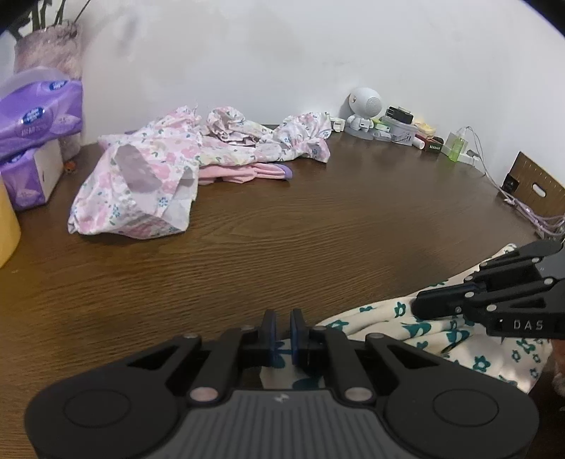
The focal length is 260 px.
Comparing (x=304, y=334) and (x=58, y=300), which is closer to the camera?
(x=304, y=334)

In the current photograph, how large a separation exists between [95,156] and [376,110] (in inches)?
24.37

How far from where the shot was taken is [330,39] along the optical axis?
443mm

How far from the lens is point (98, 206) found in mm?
167

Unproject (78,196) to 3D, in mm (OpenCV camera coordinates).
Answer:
(-222, -65, 217)

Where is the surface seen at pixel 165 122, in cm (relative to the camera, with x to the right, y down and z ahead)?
(-15.6, -17.7, 29.2)

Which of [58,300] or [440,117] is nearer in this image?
[58,300]

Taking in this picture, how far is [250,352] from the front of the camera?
100mm

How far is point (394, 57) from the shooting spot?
0.523m

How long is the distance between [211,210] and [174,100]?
33.7cm

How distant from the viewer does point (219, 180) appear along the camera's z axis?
0.303 m

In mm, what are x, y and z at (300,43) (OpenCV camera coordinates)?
(39, -462, 432)

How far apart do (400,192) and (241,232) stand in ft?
0.913

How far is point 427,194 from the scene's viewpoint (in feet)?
1.320

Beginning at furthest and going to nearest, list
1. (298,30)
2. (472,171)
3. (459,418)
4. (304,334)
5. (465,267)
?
(472,171)
(298,30)
(465,267)
(304,334)
(459,418)

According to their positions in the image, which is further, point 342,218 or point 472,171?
point 472,171

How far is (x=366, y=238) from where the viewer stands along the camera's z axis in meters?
0.265

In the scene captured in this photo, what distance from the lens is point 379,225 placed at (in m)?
0.290

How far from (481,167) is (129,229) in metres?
1.119

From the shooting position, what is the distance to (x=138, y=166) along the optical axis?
16.5cm

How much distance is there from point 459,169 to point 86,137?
0.961 meters

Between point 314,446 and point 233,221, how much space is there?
0.737 feet

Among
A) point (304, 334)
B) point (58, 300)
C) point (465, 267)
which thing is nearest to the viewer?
point (304, 334)
